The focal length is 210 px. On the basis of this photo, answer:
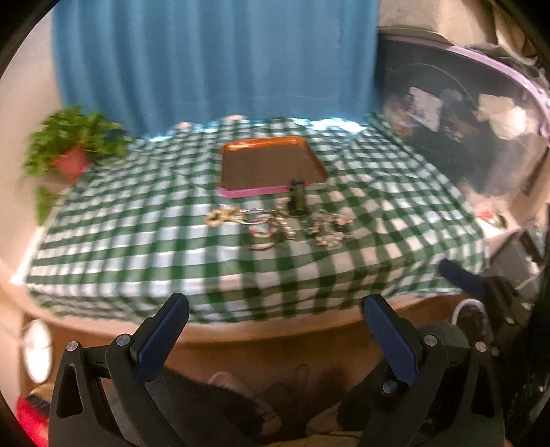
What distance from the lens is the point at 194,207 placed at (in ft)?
1.337

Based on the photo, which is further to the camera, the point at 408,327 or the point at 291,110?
the point at 291,110

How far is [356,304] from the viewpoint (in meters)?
0.408

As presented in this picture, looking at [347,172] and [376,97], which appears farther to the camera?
[376,97]

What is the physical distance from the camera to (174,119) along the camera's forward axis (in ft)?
2.203

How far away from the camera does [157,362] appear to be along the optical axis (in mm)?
72

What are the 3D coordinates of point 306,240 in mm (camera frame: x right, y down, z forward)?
(52, 14, 356)

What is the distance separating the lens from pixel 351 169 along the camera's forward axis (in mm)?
512

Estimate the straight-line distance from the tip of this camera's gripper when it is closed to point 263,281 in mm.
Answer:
179

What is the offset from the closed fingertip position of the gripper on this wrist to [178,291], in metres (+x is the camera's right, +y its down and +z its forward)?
(-0.148, 0.055, 0.161)

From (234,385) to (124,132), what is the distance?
3.307ft

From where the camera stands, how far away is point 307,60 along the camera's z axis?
520 mm

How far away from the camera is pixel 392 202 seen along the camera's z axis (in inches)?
16.85

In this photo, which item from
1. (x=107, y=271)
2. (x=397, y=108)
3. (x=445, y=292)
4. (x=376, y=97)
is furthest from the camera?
(x=376, y=97)

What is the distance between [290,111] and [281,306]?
0.648 metres

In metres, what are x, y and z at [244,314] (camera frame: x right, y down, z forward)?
(-0.058, 0.152, 0.371)

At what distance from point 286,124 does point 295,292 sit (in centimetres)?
59.3

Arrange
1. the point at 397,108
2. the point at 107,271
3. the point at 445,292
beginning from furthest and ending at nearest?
the point at 397,108, the point at 445,292, the point at 107,271

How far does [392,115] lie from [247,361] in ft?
3.495

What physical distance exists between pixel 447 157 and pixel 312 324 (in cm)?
67.8

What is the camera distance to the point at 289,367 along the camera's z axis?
2.094ft

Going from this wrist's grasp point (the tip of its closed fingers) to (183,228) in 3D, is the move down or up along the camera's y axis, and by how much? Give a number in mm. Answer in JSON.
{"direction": "up", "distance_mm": 43}

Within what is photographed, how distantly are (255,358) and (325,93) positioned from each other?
97.4 centimetres

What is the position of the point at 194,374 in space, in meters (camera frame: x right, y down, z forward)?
(-0.293, 0.514, 0.600)

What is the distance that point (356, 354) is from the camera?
2.165 feet

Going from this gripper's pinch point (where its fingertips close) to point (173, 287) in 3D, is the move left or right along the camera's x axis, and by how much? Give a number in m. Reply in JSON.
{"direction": "left", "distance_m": 0.157}

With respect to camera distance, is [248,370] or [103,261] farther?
[248,370]
